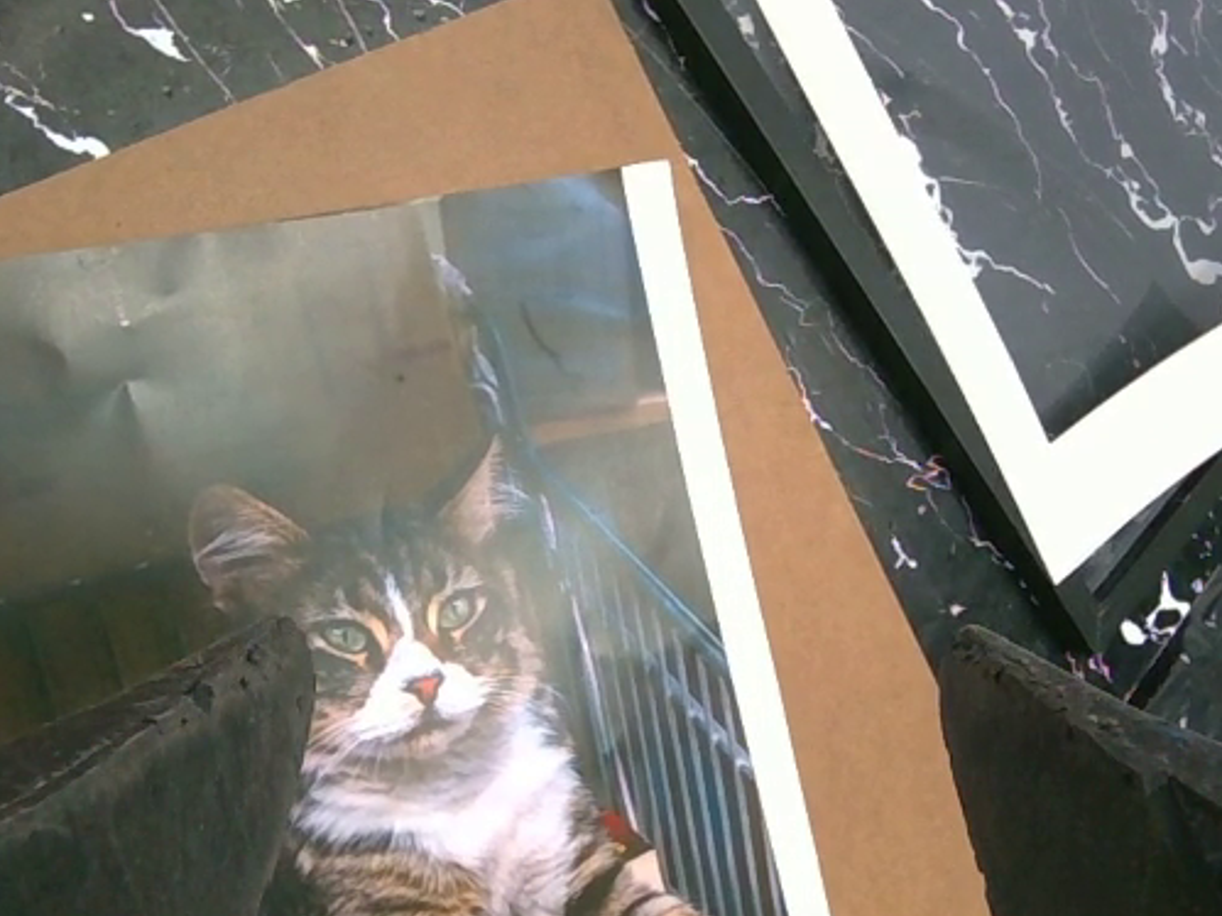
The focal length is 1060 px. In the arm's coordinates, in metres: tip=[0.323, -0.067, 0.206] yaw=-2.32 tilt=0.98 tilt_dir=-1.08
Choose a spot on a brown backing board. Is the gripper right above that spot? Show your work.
Brown backing board: pixel (503, 99)
Going straight down, the gripper lands at: (357, 583)
Offset right in the image ≈ 0.044 m
Offset up in the image ≈ 0.154 m
Image right, in the arm's axes = (cos(yaw), sin(yaw)) = (cos(-2.32), sin(-2.32)) = (-0.681, -0.732)
Image up, in the arm's axes = (-sin(yaw), cos(yaw)) = (0.732, -0.681)
Move = offset right × image right + offset up × image up = 0.044 × (-0.681, -0.732) + 0.154 × (0.732, -0.681) = (0.083, -0.137) m
New position = tip + move = (0.323, -0.067) + (0.083, -0.137) = (0.406, -0.204) m
Length of the move = √(0.083² + (-0.137)²) = 0.160 m
Lined up (within 0.02 m)? 0.160 ≥ 0.02, so no
